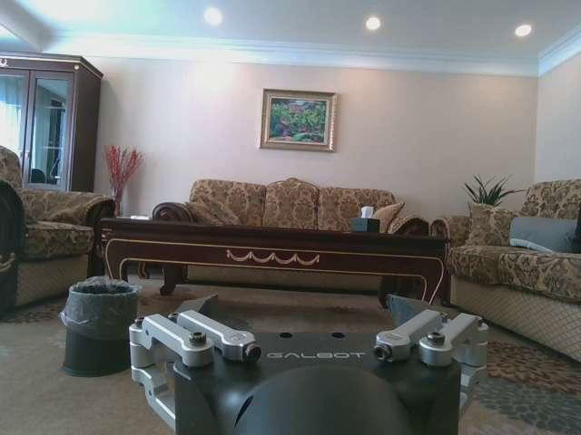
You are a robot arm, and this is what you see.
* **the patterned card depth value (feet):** Not in view
* **the bin depth from viewpoint (feet):** 3.5
* **closest to lens, the spot at pixel (136, 71) or the spot at pixel (62, 334):** spot at pixel (62, 334)
* **pixel of the table:** (273, 255)
* **camera-nearest of the spot at pixel (201, 47) and the spot at pixel (421, 242):** spot at pixel (421, 242)
